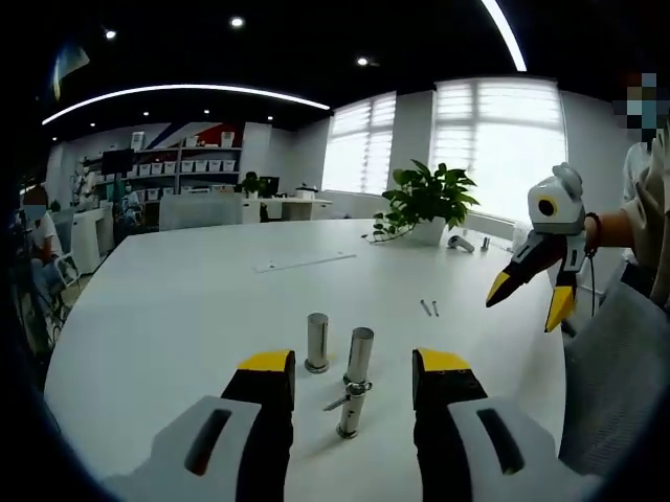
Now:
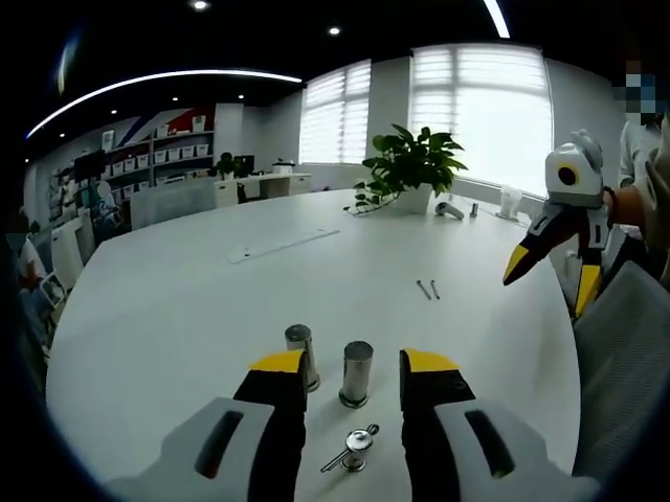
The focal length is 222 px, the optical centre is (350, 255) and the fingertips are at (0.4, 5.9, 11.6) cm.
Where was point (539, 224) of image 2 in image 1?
[522, 252]
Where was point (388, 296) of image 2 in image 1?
[394, 311]
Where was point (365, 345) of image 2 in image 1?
[368, 330]
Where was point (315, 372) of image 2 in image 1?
[325, 358]
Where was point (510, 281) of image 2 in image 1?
[493, 303]
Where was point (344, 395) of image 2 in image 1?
[348, 378]
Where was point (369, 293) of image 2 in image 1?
[377, 307]
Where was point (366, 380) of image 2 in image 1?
[366, 366]
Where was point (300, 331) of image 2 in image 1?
[317, 317]
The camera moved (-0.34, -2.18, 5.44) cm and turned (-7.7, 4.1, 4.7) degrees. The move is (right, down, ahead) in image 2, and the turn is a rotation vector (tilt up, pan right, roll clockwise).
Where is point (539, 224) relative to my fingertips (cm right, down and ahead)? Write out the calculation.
Same point in image 1: (522, 252)
Lens distortion: too large to triangulate
Estimated depth ≈ 18.8 cm
Right of the camera ≈ 22.2 cm
Down from the camera ≈ -3.6 cm
From the fingertips = (right, down, depth) - fingertips = (22.2, -3.6, 18.8) - (0.4, 5.9, 11.6) = (21.8, -9.5, 7.2) cm
Is that point where the fingertips would close? no
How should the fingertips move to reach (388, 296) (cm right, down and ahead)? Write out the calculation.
Same point in image 1: (394, 311)
Lens distortion: small
With the camera's turn undone = (394, 311) rotated by (7.7, -4.1, -4.7) degrees = (380, 277)
Parallax in y = 277 - 296 = -19 px
Pixels from centre = 277 - 255 = 22 px
Depth = (focal length × move down - pixels from centre × move ahead) / parallax = (222 × (-2.18) - 22 × 5.44) / (-19) = (-483.96 - 119.68) / (-19) = -603.64 / (-19) = 31.8 cm
Right of the camera ≈ 5.7 cm
Down from the camera ≈ 6.0 cm
From the fingertips = (right, down, depth) - fingertips = (5.7, 6.0, 31.8) - (0.4, 5.9, 11.6) = (5.3, 0.1, 20.2) cm
Is that point where the fingertips would close? no
